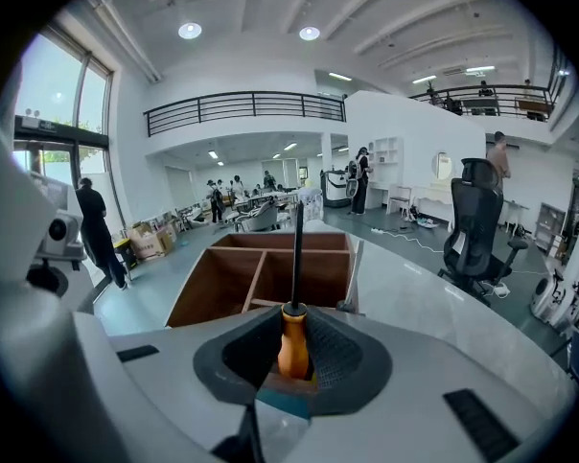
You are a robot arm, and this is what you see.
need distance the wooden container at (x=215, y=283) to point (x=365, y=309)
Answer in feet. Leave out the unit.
1.0
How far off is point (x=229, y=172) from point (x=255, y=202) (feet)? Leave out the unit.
10.6
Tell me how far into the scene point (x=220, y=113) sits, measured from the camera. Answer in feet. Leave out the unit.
9.6
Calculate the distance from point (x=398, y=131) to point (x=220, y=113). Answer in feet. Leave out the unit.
14.4
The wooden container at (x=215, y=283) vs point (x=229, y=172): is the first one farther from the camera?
no
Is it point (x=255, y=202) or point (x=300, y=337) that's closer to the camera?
point (x=300, y=337)
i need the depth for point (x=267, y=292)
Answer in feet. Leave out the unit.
0.5
